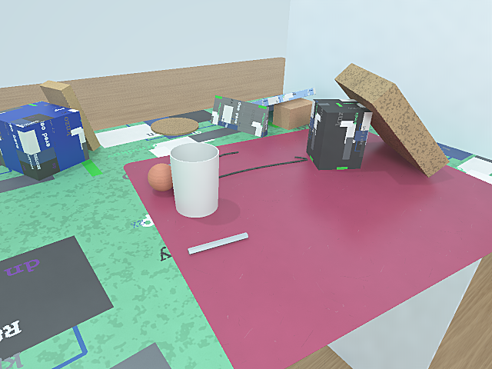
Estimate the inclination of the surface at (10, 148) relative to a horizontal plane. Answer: about 90 deg
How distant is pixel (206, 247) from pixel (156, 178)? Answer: about 5.6 inches
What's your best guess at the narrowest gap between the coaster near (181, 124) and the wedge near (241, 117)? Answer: about 1.1 inches
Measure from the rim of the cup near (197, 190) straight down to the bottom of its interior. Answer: about 2.9 inches
